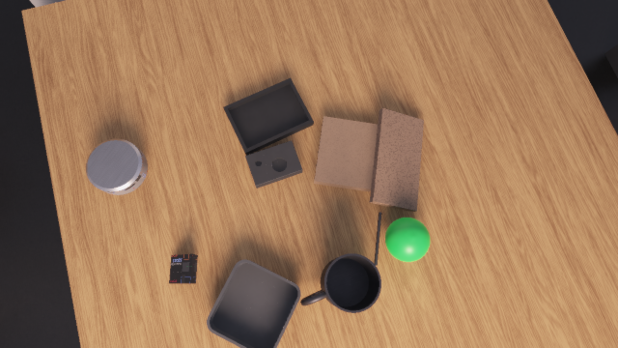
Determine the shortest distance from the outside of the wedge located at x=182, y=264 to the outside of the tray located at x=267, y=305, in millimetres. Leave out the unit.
44
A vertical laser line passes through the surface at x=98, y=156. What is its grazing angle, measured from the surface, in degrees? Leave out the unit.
90
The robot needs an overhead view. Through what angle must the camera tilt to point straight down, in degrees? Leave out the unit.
14
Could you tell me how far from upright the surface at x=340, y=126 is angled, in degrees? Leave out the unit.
90
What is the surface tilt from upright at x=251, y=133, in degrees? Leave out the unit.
90
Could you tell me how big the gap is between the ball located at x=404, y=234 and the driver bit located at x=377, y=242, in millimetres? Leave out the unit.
14
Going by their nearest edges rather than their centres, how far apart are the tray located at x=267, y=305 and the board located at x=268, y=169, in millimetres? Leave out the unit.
114
